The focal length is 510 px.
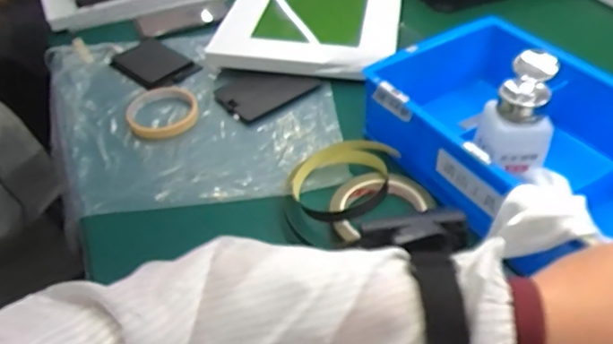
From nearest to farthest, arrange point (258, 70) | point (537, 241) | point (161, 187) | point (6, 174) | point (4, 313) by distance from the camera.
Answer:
point (4, 313) → point (537, 241) → point (161, 187) → point (258, 70) → point (6, 174)

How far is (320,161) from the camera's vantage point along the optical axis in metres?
0.56

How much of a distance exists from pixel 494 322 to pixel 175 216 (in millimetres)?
373

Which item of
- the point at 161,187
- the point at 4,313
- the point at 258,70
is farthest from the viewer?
the point at 258,70

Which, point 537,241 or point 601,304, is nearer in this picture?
point 601,304

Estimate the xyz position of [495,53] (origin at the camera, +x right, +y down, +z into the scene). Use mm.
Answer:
(228, -144, 621)

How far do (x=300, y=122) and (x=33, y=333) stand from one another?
41.7 centimetres

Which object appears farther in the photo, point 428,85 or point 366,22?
point 366,22

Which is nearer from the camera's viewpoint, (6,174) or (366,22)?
(366,22)

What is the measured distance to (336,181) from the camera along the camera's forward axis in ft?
1.78

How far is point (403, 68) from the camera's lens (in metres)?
0.57

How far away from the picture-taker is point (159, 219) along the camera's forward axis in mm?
547

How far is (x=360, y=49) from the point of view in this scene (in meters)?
0.69

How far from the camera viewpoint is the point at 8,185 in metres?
1.00

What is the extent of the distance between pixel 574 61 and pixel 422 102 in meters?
0.17

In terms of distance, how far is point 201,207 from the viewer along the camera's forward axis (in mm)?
543

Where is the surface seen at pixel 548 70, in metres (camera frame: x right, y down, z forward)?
(0.205, -0.086, 0.435)

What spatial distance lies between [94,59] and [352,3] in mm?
416

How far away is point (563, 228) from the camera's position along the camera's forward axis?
37.5cm

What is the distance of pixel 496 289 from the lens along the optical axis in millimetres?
266

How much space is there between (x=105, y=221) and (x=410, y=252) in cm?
35.5

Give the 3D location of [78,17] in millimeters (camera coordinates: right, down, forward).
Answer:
(-376, -255, 847)

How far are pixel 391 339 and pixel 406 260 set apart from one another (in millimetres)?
50
